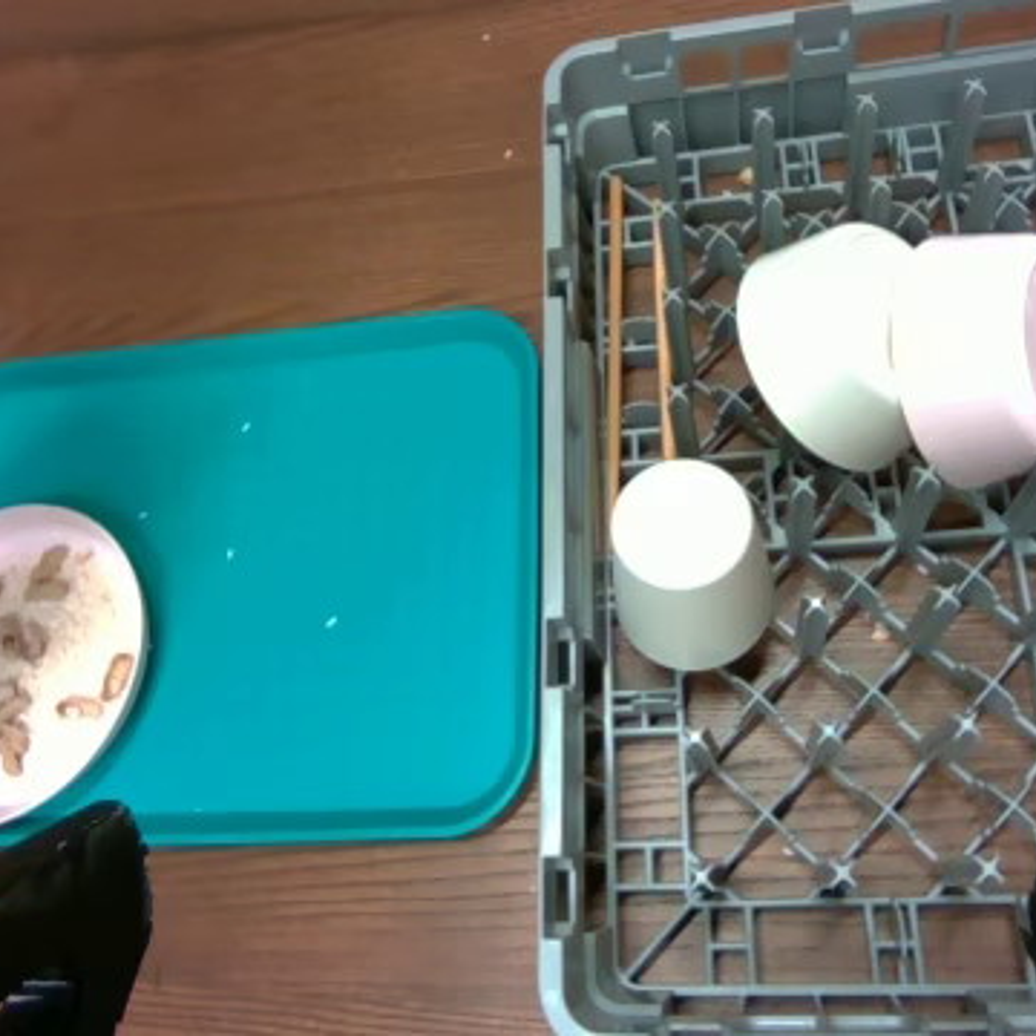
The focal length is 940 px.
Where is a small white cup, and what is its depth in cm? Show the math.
Location: (694, 576)
Opposite edges: (613, 570), (765, 559)
Size in pixels = √((765 − 613)² + (570 − 559)²) = 152 px
Physical size ≈ 6.2 cm
Depth = focal length × physical size ÷ size in pixels = 940 × 6.2 ÷ 152 = 38.3 cm
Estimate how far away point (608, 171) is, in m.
0.574
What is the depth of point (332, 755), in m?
0.492
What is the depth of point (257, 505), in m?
0.556
